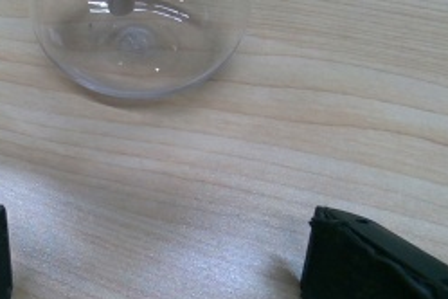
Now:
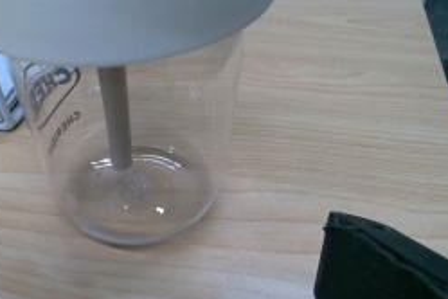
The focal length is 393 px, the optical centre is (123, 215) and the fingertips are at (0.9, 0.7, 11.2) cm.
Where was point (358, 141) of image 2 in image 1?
[400, 9]
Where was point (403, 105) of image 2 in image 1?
out of view
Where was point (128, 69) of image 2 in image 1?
out of view
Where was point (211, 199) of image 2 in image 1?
[222, 58]
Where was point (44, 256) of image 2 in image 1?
[20, 110]
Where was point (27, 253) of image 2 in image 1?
[1, 105]
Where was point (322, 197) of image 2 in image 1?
[353, 66]
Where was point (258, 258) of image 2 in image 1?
[275, 126]
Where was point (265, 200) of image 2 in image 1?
[286, 66]
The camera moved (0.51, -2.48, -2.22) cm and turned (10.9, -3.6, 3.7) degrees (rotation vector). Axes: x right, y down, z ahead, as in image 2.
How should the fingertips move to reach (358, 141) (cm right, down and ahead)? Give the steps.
Match in image 1: (400, 9)
Lens distortion: small
Corrected for the turn = (400, 9) rotated by (-10.9, 3.6, -3.7) degrees = (403, 73)
Parallax in y = 73 − 141 = -68 px
Pixels from centre = 73 − 215 = -142 px
Depth = (focal length × move down − pixels from centre × move ahead) / parallax = (393 × (-2.48) − (-142) × (-2.22)) / (-68) = (-974.64 − 315.24) / (-68) = -1289.88 / (-68) = 19.0 cm
Right of the camera = (x − centre x) × depth / focal length = (358 − 123) × 19.0 / 393 = 11.4 cm
Down from the camera = (y − centre y) × depth / focal length = (141 − 215) × 19.0 / 393 = -3.6 cm
From the fingertips = (right, down, depth) − fingertips = (11.4, -3.6, 19.0) − (0.9, 0.7, 11.2) = (10.5, -4.3, 7.8) cm
Between the fingers? no
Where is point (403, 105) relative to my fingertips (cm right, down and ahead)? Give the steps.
Match in image 1: out of view, so can't triangulate
Estimated depth ≈ 19.9 cm
Right of the camera ≈ 14.4 cm
Down from the camera ≈ -5.7 cm
From the fingertips = (right, down, depth) − fingertips = (14.4, -5.7, 19.9) − (0.9, 0.7, 11.2) = (13.5, -6.4, 8.7) cm
Between the fingers? no
